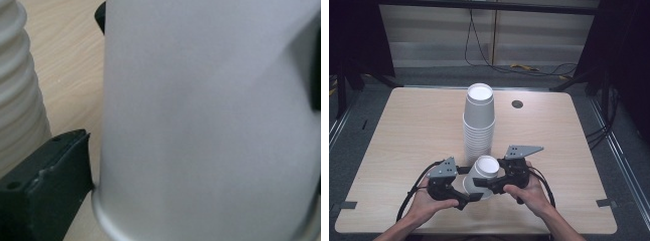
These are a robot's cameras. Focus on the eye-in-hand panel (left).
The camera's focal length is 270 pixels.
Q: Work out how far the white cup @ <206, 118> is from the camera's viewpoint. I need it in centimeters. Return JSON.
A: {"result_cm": 6.0}
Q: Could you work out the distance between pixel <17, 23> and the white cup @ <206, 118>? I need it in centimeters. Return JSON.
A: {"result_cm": 10.2}
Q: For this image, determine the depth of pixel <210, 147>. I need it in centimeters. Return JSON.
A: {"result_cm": 6.2}
